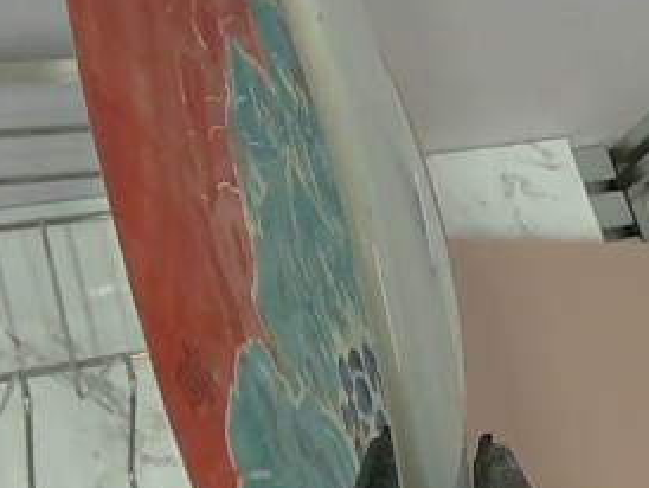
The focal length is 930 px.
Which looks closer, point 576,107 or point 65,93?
point 65,93

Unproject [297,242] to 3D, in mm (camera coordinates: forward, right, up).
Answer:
(181, -5, 0)

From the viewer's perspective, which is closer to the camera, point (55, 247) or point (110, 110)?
point (110, 110)

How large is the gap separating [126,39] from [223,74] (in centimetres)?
4.5

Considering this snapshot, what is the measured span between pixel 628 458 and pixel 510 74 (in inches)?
7.68

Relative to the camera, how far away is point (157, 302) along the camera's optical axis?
0.26 meters

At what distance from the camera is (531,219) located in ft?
1.62

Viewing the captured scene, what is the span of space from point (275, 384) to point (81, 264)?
0.22 metres

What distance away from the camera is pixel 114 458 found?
387 millimetres

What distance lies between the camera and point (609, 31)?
420 mm

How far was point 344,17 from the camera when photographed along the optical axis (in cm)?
10.6

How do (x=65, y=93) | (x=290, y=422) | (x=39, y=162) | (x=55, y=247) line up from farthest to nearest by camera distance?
(x=55, y=247), (x=39, y=162), (x=65, y=93), (x=290, y=422)

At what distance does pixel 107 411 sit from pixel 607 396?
235 mm

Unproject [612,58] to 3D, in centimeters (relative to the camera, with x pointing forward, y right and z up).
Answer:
(44.5, 14.0, 9.0)

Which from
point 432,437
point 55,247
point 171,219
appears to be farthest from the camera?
point 55,247

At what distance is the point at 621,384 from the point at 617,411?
0.01 metres

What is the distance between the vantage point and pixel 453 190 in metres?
0.49

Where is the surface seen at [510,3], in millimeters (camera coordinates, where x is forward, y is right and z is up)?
(374, 75, 96)

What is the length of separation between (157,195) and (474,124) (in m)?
0.27

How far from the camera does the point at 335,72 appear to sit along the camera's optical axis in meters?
0.10

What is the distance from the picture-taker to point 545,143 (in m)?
0.52

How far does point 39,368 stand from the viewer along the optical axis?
15.50 inches

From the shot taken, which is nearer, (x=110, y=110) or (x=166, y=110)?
(x=166, y=110)
